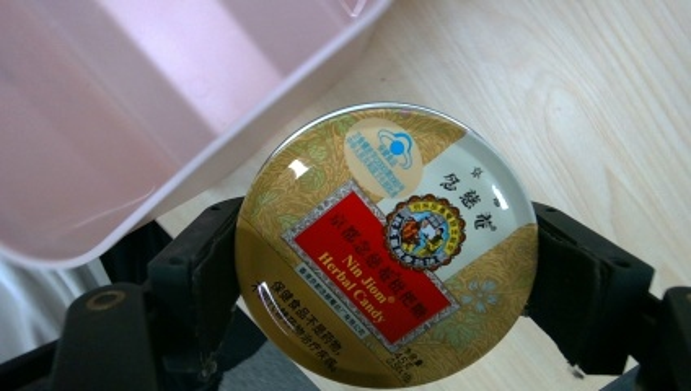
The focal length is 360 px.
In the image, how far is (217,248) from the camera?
0.069 meters

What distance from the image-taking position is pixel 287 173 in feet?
0.220

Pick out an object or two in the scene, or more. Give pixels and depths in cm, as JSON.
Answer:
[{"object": "Nin Jiom herbal candy tin", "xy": [385, 243], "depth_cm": 6.8}]

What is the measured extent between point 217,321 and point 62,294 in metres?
0.271

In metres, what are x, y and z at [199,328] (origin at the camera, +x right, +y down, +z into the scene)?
(-0.026, 0.024, 0.064)

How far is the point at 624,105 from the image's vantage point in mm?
230

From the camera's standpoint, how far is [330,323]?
0.072 m

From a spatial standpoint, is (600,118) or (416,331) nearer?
(416,331)

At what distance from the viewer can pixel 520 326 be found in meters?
0.256

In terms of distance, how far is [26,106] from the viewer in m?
0.220

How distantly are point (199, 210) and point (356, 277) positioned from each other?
0.632 feet

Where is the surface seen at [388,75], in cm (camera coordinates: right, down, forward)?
(2.8, -7.5, 22.3)

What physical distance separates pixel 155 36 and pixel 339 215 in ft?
0.692

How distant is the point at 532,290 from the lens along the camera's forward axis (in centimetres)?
7.7

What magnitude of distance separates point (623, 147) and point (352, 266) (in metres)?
0.253

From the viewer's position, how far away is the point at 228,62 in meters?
0.216

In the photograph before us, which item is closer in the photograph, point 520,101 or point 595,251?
point 595,251
